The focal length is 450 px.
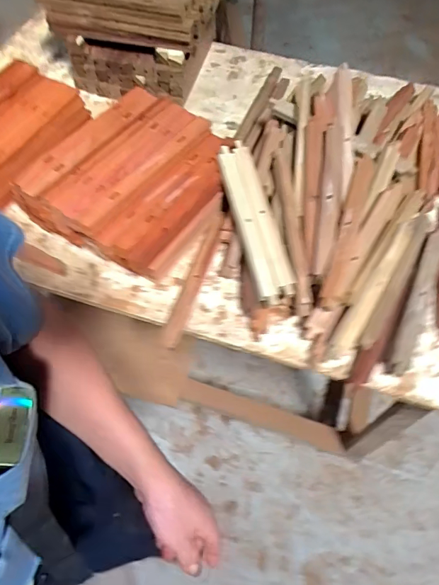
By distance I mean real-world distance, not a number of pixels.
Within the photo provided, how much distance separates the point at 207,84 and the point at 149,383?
795 mm

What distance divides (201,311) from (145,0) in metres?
0.640

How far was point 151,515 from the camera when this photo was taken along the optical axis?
48.1 centimetres

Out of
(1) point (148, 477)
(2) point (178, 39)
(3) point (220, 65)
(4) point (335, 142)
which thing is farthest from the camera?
(3) point (220, 65)

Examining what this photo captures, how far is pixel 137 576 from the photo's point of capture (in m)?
1.187

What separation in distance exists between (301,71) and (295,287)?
66.0cm

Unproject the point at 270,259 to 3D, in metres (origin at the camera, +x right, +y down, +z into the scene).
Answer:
(0.085, -0.056, 0.756)

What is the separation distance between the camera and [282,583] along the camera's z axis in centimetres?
117.9

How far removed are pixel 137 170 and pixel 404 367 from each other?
55.0 centimetres

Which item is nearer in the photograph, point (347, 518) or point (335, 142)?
point (335, 142)

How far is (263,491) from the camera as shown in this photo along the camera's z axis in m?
1.302

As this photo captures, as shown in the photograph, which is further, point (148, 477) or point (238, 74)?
point (238, 74)

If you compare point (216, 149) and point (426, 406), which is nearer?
point (426, 406)

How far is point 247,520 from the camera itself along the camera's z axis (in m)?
1.255

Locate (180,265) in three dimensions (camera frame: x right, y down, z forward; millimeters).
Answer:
(-70, -48, 816)

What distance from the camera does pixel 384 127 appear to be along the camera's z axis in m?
0.917

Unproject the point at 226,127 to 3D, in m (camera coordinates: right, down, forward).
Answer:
(0.015, -0.374, 1.013)

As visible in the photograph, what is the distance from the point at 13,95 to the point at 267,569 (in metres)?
1.283

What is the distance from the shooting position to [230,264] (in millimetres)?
810

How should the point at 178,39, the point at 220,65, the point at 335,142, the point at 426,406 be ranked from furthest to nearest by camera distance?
the point at 220,65 → the point at 178,39 → the point at 335,142 → the point at 426,406

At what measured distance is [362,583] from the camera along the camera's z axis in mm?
1187

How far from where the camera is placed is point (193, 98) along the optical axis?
1129mm

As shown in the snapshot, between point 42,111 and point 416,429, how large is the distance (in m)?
1.331
